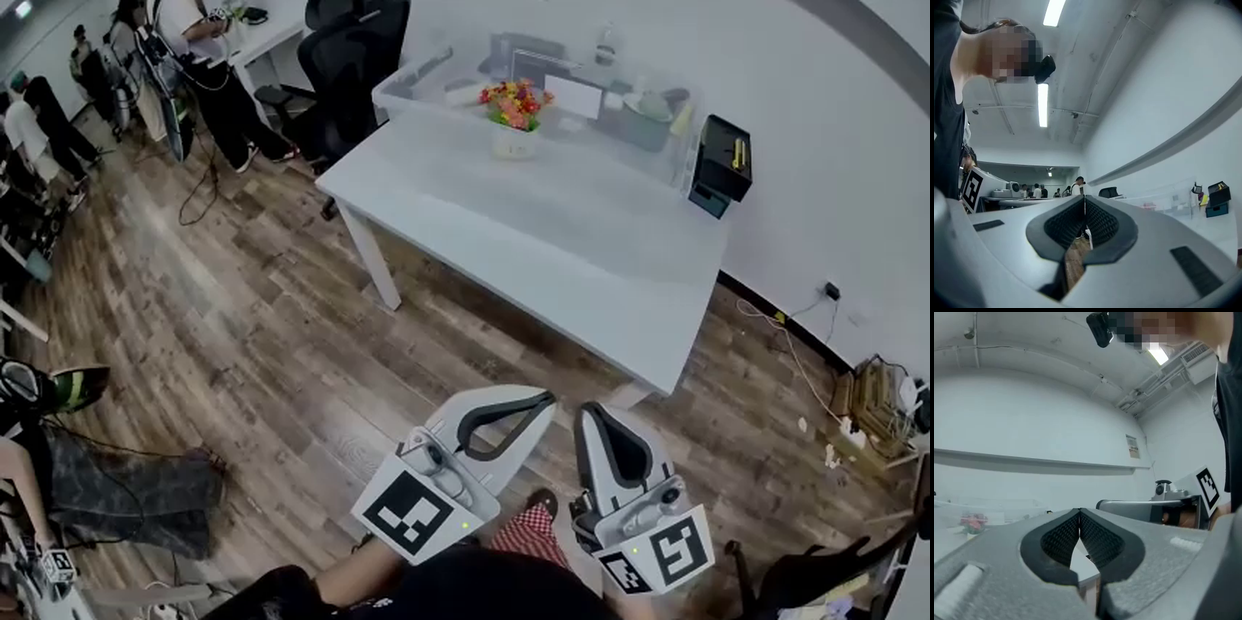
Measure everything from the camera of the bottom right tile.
Measured from the camera, the farther of the surface at <1039, 438> and the surface at <1113, 473> is the surface at <1113, 473>.
The surface at <1125, 406> has a depth from the camera of 7.4 ft.
By my estimate, the surface at <1051, 493> is 4.1 ft from the camera.
The camera sees the surface at <1055, 477> at a depth of 4.3 ft.
The surface at <1160, 475> has a depth from the camera of 7.2 ft.
The camera is separated from the surface at <1147, 420> by 8.1 ft.
Taking depth into account, the surface at <1125, 406> and the surface at <1160, 475> are 6.2 ft apart.
